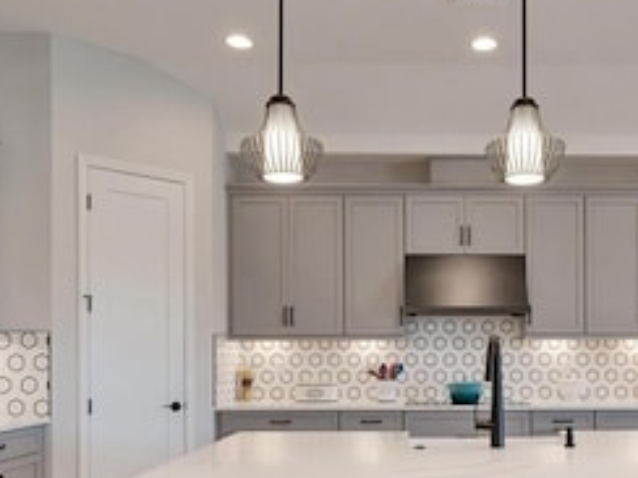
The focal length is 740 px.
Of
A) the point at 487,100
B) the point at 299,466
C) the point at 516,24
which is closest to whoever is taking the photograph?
the point at 299,466

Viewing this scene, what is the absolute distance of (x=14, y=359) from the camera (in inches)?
178

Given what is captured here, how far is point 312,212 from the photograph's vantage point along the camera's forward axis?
5.46 m

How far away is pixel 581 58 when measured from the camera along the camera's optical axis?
175 inches

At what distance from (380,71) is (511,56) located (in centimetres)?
86

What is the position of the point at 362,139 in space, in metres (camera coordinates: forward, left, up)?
(5.38, -0.35, 0.69)

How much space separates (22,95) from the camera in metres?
4.68

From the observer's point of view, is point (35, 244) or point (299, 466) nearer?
point (299, 466)

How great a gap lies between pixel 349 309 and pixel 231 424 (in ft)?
3.71

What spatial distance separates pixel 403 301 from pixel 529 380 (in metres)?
1.13

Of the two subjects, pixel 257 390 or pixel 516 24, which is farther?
pixel 257 390

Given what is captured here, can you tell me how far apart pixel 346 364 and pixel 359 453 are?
9.72 feet

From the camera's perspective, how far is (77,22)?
4.46 m

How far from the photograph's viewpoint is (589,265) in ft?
16.6

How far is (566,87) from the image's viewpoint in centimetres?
479

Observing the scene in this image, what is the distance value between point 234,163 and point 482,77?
196 centimetres

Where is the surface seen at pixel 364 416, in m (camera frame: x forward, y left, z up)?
(4.98, -0.33, -1.22)

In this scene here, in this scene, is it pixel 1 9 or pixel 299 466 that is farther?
pixel 1 9

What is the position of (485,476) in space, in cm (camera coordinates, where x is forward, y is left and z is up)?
(205, -49, -69)

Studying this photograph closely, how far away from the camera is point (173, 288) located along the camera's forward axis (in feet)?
16.2

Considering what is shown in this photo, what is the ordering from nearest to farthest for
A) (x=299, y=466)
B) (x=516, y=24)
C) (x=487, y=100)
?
(x=299, y=466)
(x=516, y=24)
(x=487, y=100)

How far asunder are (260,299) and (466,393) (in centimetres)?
215

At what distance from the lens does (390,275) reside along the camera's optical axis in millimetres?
5321
